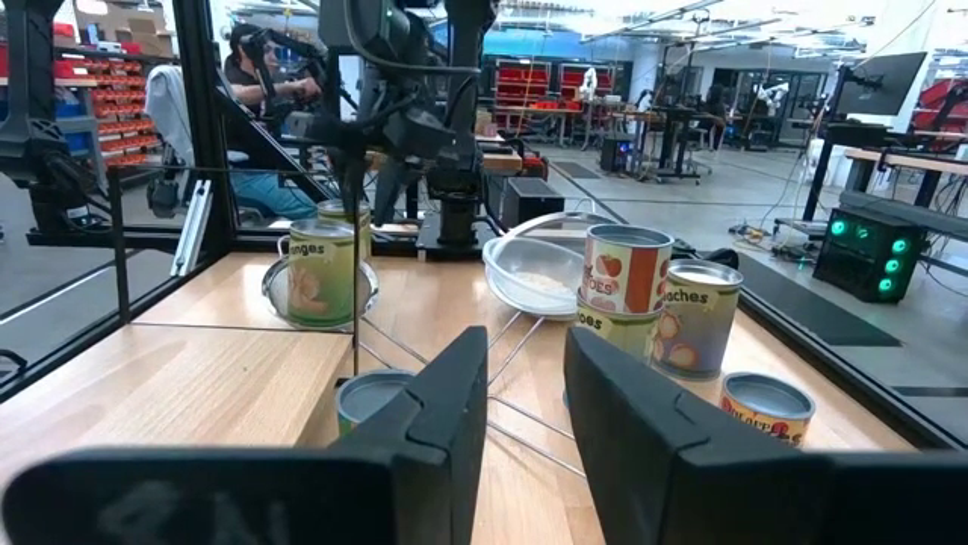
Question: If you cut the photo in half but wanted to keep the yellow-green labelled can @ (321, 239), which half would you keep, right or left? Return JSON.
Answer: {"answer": "left"}

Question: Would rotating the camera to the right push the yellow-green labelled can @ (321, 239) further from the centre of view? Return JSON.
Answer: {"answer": "yes"}

